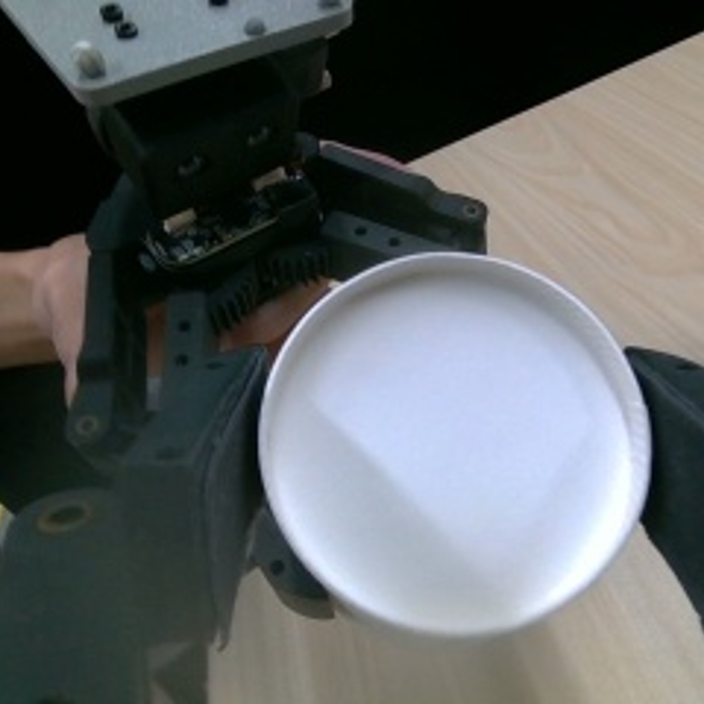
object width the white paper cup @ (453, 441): 50 millimetres
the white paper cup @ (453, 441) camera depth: 85 millimetres
